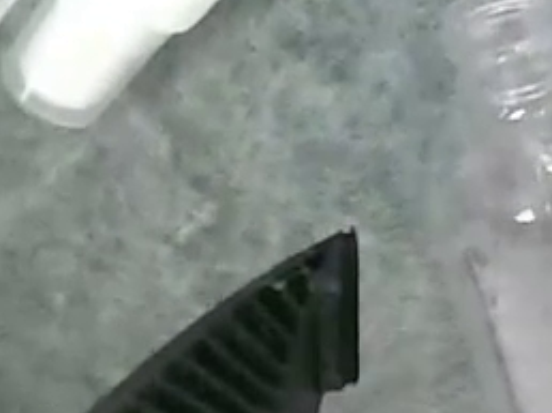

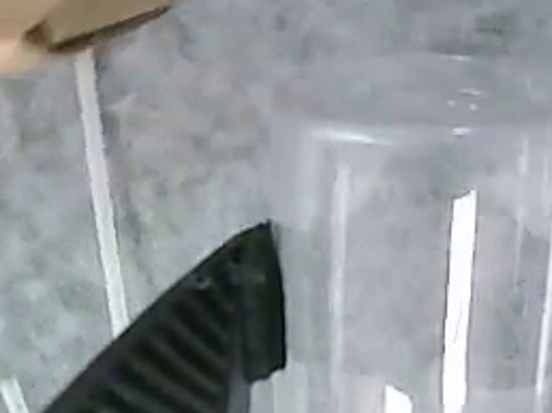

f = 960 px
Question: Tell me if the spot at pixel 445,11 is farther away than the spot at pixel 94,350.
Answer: no

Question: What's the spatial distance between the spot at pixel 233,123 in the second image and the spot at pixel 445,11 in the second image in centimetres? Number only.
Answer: 4

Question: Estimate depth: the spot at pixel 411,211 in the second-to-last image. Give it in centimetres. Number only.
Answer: 17

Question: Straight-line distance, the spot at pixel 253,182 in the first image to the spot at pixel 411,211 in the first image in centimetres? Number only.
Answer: 3

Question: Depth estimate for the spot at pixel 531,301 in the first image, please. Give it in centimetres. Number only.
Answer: 18

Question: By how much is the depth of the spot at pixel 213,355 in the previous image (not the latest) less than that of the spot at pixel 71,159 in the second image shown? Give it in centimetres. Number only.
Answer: 8

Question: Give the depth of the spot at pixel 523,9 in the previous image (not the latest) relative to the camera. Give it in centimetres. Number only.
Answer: 15

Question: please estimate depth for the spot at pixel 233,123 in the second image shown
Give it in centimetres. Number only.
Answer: 18

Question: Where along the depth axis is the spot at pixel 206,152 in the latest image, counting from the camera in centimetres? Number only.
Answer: 19

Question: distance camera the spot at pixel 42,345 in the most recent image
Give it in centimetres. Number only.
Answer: 20

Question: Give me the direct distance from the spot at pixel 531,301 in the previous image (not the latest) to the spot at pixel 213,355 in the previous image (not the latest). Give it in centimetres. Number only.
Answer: 9

